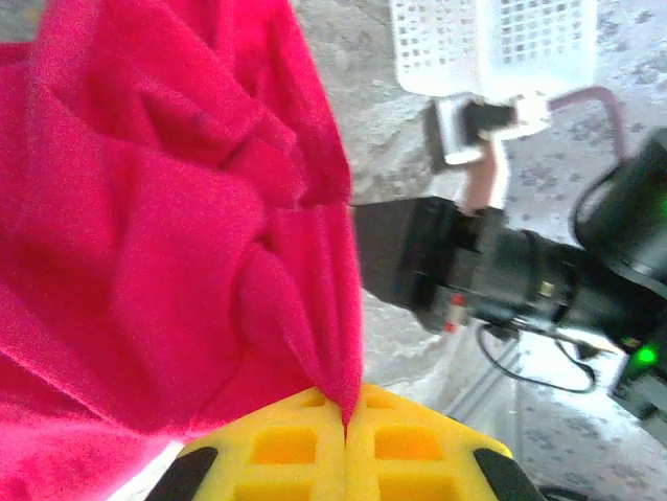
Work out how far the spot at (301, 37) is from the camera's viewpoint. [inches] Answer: 10.7in
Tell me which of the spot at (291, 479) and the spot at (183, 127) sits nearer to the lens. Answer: the spot at (291, 479)
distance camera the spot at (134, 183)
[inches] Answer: 6.2in
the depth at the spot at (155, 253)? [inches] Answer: 6.1in
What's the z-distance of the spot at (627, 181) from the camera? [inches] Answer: 7.4in
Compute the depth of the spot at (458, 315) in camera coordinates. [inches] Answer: 7.8in
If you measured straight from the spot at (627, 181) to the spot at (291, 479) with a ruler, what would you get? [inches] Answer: 8.0in
